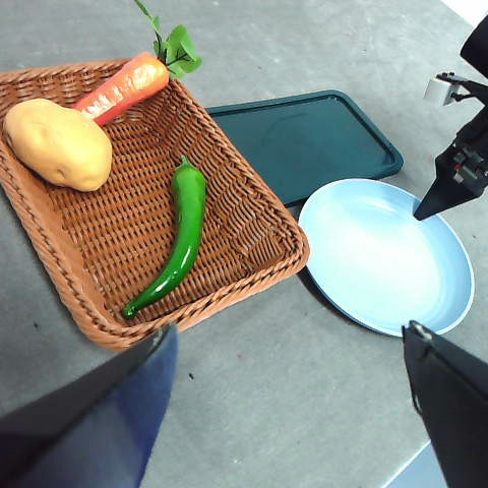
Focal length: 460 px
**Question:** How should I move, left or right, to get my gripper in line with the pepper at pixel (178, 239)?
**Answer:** Left.

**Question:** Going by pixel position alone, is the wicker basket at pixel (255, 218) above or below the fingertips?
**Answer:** Above.

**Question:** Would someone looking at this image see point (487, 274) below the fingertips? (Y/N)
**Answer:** N.

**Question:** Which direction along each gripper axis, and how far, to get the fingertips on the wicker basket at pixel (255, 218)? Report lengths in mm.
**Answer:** 35 mm to the left, 56 mm down, 306 mm forward.

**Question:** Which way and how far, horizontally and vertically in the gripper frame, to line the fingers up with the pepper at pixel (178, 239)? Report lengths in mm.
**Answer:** 100 mm to the left, 65 mm down.

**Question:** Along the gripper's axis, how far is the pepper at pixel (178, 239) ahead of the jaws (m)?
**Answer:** 0.271 m.

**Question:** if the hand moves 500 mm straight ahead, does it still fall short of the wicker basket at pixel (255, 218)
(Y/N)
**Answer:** N.

